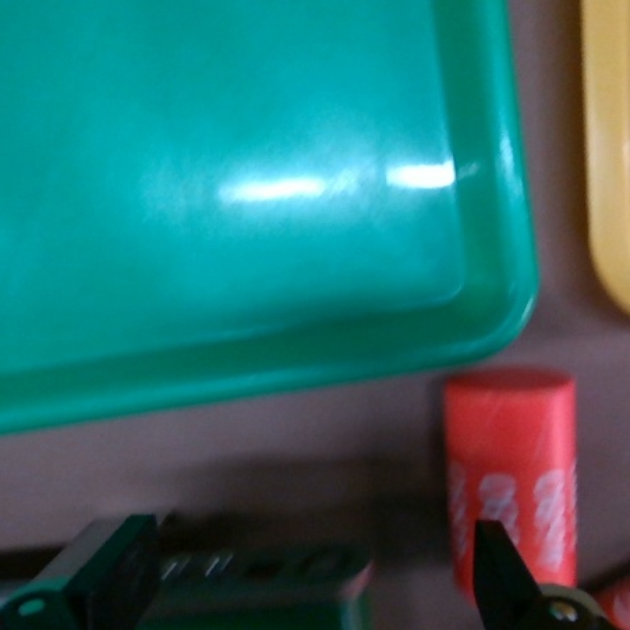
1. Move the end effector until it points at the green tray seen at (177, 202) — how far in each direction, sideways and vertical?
5.8 centimetres to the left / 10.6 centimetres up.
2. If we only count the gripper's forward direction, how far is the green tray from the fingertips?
About 5.9 centimetres.
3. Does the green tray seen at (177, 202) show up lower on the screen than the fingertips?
No.
